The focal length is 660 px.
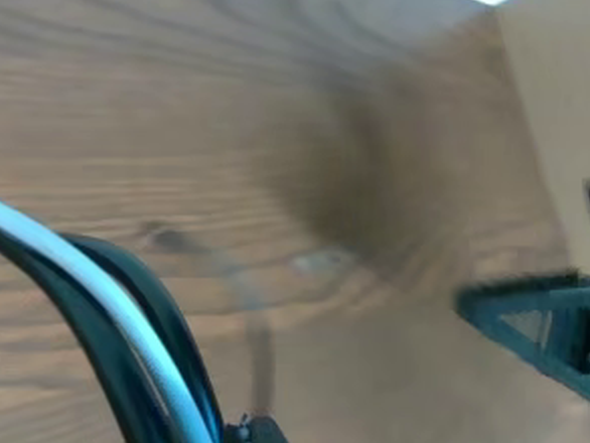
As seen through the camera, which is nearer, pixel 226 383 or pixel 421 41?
pixel 226 383

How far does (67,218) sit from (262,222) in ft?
0.519

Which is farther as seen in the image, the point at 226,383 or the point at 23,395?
the point at 226,383

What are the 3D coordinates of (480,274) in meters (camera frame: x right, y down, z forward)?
(0.189, 0.055, 0.705)

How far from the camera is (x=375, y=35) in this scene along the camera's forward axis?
0.678 metres

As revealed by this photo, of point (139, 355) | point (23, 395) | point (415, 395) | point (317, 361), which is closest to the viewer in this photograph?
point (139, 355)

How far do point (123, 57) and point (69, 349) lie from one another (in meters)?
0.194

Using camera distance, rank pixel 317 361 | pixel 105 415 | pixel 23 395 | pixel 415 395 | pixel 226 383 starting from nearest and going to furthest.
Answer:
pixel 23 395
pixel 105 415
pixel 226 383
pixel 317 361
pixel 415 395

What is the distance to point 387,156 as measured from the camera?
0.631 m

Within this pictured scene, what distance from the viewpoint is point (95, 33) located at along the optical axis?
40.6 cm

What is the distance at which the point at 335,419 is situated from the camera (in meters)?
0.477

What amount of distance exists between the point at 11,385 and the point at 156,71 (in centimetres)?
22.8

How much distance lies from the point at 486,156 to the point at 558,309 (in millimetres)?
458

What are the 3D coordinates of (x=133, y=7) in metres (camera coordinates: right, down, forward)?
(-0.110, -0.146, 0.436)

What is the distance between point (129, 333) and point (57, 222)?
0.970 feet

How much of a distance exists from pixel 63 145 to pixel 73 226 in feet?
0.158

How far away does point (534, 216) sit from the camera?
852 millimetres

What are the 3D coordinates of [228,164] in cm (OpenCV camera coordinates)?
(-4.8, -4.1, 46.5)

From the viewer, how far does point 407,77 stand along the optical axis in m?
0.706

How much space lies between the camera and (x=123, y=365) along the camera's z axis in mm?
75

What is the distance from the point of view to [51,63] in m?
0.374

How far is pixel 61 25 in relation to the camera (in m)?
0.386

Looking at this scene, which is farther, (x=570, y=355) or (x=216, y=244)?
(x=216, y=244)
